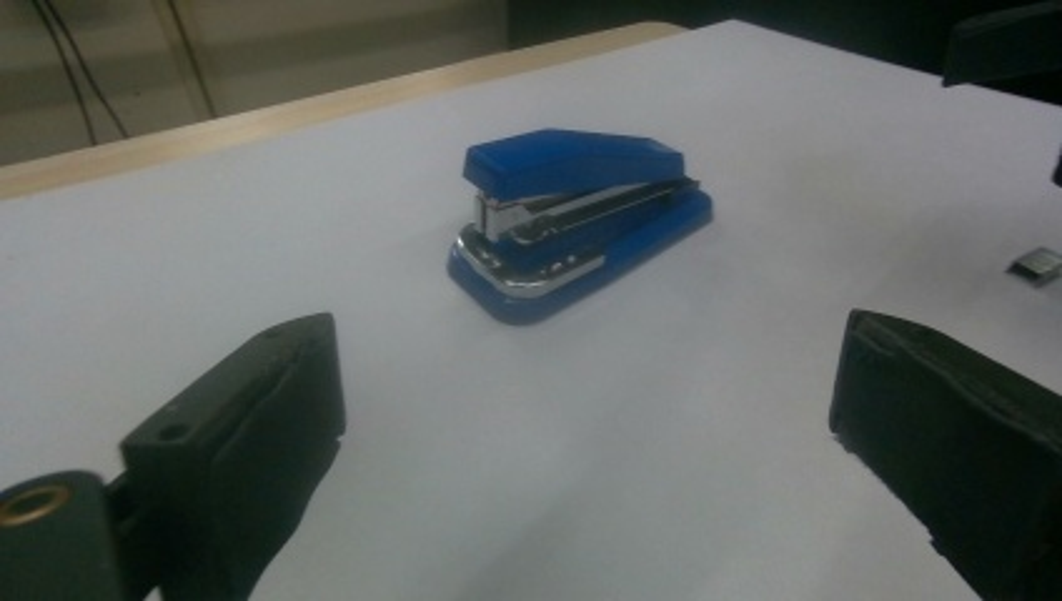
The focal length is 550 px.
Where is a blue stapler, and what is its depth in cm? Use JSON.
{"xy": [587, 199], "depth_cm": 23.5}
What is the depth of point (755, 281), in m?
0.24
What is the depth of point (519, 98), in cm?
39.0
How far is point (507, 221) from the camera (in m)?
0.21
